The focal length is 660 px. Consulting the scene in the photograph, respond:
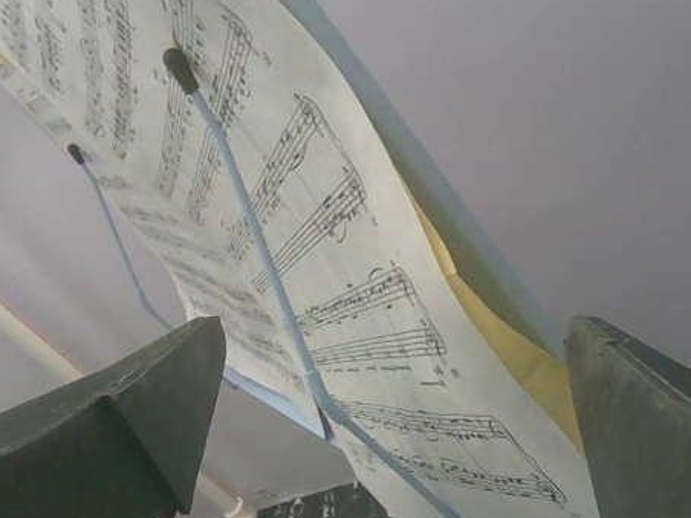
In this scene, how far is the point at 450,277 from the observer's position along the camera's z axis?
13.6 cm

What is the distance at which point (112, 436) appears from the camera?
0.096m

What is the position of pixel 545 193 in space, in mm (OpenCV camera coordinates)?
(202, -66, 653)

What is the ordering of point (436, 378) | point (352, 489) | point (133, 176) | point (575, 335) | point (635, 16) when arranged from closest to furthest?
point (575, 335) < point (436, 378) < point (133, 176) < point (635, 16) < point (352, 489)

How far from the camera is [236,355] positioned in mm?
457

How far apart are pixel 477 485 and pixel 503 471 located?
22 millimetres

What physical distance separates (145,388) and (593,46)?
0.551 metres

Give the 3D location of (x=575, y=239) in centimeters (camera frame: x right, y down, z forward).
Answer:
(24.2, -2.1, 67.7)

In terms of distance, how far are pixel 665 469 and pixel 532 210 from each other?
0.599 m

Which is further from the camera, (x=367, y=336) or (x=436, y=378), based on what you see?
(x=367, y=336)

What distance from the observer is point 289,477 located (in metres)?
1.005

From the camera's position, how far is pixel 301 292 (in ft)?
0.743

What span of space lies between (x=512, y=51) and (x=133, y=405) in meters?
0.545

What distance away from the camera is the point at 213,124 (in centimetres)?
19.2

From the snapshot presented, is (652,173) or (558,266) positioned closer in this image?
(652,173)

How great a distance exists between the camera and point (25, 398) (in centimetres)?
98.3

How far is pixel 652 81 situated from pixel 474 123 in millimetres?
163

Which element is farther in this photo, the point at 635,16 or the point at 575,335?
the point at 635,16

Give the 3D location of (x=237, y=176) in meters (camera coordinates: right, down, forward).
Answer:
(-0.033, -0.026, 0.208)

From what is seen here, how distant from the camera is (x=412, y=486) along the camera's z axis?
23.7 centimetres

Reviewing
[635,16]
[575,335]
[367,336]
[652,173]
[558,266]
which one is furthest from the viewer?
[558,266]

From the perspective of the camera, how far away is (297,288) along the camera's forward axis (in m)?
0.228

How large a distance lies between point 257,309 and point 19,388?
2.512 feet
